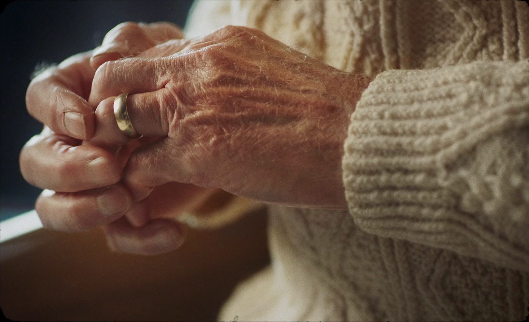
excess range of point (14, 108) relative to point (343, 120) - 104 millimeters.
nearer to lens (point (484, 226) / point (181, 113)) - Point (484, 226).
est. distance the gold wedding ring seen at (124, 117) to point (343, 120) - 98 millimeters.
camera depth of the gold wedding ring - 281 millimeters.
